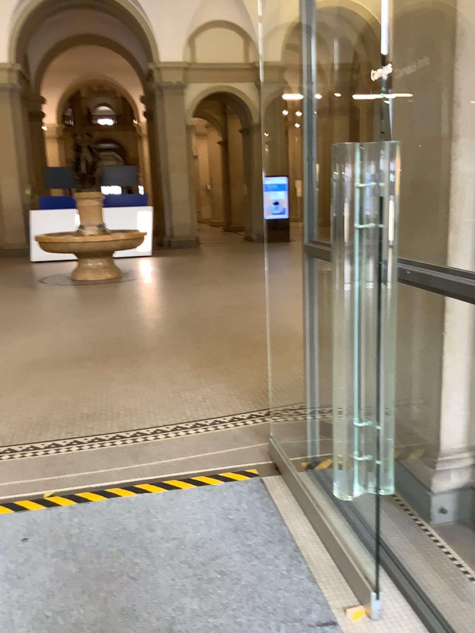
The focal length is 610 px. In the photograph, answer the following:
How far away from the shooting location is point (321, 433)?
11.2 ft

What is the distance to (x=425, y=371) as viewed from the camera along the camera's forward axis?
106 inches

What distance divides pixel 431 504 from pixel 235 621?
1.04 meters

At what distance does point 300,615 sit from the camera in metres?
2.02

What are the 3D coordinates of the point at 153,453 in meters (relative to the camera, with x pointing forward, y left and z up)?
(3.39, 0.47, -0.77)

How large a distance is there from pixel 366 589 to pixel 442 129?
5.73 ft

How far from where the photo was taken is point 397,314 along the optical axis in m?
2.70

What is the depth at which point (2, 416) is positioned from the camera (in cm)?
402

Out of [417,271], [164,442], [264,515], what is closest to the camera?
[417,271]

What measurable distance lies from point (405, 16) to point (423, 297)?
1.20 meters

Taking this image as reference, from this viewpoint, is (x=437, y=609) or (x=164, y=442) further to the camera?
(x=164, y=442)

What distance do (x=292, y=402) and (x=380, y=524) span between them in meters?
1.52

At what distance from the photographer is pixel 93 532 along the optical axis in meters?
2.59

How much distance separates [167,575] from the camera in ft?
7.45

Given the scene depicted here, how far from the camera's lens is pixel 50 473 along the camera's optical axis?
10.4 feet

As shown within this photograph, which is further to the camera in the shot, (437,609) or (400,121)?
(400,121)

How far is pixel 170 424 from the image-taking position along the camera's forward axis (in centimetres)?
378

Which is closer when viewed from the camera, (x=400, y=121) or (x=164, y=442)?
(x=400, y=121)

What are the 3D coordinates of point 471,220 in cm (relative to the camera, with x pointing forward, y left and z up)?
(236, -91, 37)

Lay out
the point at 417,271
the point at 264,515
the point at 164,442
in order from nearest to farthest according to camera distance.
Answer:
the point at 417,271
the point at 264,515
the point at 164,442

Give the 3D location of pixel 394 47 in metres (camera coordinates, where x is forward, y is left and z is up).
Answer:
(2.71, -0.69, 1.19)

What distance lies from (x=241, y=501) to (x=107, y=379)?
2.21 meters

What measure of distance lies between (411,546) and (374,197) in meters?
1.42
